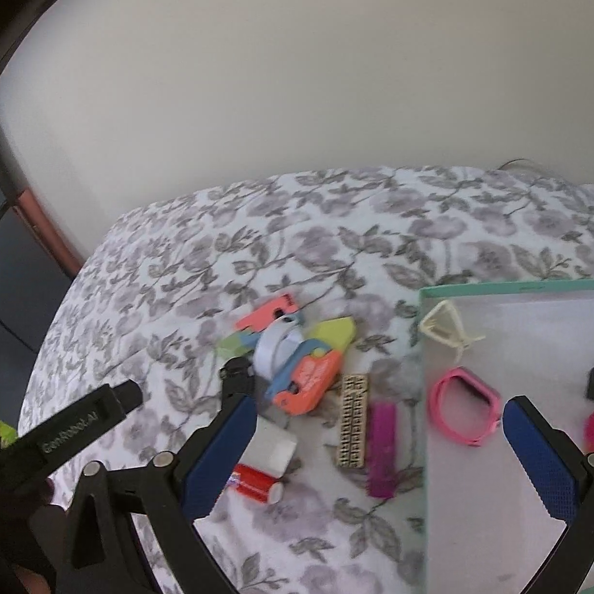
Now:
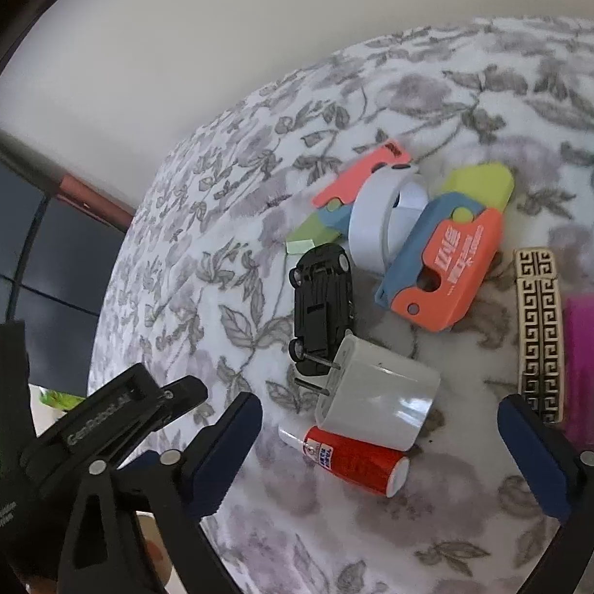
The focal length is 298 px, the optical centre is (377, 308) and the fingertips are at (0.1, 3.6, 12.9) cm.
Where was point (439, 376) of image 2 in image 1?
[297, 439]
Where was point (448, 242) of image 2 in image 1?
[307, 368]
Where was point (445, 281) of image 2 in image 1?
[302, 389]
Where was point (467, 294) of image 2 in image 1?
[315, 397]
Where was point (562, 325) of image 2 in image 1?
[365, 417]
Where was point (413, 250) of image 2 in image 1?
[288, 371]
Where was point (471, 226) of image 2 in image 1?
[322, 359]
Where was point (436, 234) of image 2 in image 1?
[301, 363]
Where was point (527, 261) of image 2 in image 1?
[349, 381]
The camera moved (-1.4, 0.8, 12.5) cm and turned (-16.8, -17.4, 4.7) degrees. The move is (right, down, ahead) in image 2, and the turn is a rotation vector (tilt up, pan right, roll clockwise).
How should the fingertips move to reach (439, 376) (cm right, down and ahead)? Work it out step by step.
Match in image 1: (297, 439)
Lens distortion: too large to triangulate
Depth by eye ≈ 12.9 cm
Right of the camera = (x - centre x) × depth / focal length = (439 - 377) × 12.9 / 298 = 2.7 cm
Down from the camera = (y - centre y) × depth / focal length = (376 - 308) × 12.9 / 298 = 2.9 cm
Offset = (right, down, depth) - fingertips = (2.7, 2.9, 12.9) - (0.1, 3.6, 12.9) = (2.6, -0.7, 0.0) cm
Would closing now pinch that exact spot? maybe
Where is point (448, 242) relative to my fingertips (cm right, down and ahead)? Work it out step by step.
Match in image 1: (307, 368)
Lens distortion: too large to triangulate
Depth by eye ≈ 13.4 cm
Right of the camera ≈ 3.3 cm
Down from the camera ≈ -3.1 cm
Offset = (right, down, depth) - fingertips = (3.3, -3.1, 13.4) - (0.1, 3.6, 12.9) = (3.2, -6.7, 0.5) cm
Would closing now pinch that exact spot? no
